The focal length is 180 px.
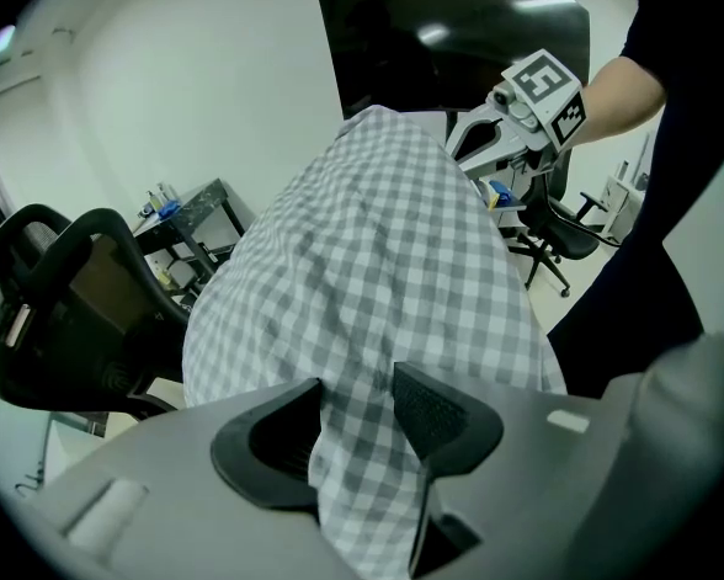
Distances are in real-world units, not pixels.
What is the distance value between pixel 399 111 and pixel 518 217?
3.663ft

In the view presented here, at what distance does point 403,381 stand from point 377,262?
7.6cm

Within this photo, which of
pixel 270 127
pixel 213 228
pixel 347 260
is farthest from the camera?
pixel 213 228

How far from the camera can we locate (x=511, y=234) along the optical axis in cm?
140.5

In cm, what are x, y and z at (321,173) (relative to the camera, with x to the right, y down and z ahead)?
(-5.1, -15.0, 20.9)

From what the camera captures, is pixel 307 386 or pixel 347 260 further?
pixel 347 260

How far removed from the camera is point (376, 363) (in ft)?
0.356

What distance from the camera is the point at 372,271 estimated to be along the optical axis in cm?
12.6

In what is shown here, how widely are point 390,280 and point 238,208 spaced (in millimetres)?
1468

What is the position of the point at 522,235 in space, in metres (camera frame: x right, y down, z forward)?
(1.432, -0.459, 1.325)

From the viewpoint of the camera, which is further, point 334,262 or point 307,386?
point 334,262

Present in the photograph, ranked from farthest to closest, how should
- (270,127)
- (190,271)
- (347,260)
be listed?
(270,127), (190,271), (347,260)

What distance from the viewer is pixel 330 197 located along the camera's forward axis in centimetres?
17.6

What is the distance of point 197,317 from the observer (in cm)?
16.6

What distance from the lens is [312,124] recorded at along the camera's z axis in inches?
30.47

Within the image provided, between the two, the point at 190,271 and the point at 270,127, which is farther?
the point at 270,127

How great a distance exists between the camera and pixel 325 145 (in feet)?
2.867

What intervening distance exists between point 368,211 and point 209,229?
167.0 centimetres

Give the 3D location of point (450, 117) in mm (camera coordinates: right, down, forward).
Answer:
(391, -738, 576)

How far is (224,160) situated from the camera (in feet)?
2.761

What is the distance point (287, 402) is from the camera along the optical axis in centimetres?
6.4

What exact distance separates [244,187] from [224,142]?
32.2cm

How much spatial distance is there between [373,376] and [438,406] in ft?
0.176
